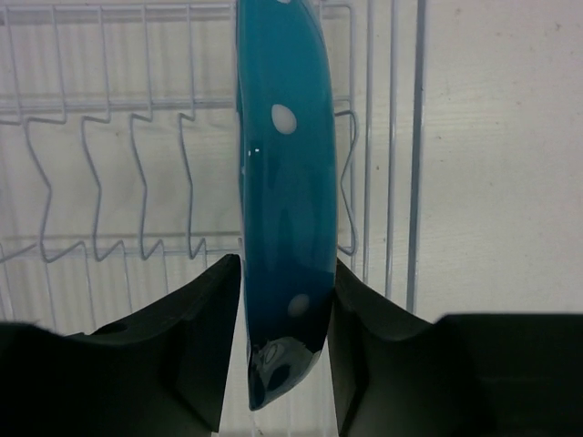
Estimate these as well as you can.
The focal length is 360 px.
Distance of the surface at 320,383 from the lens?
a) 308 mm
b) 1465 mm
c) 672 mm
a
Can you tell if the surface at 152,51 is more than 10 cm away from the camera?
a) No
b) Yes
b
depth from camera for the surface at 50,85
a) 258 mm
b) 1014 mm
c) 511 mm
a
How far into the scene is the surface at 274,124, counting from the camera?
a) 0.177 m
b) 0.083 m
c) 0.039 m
b
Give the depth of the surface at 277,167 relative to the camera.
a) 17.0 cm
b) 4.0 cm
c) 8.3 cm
c
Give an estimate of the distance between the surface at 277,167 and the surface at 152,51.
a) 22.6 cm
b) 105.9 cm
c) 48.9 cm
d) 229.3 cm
a
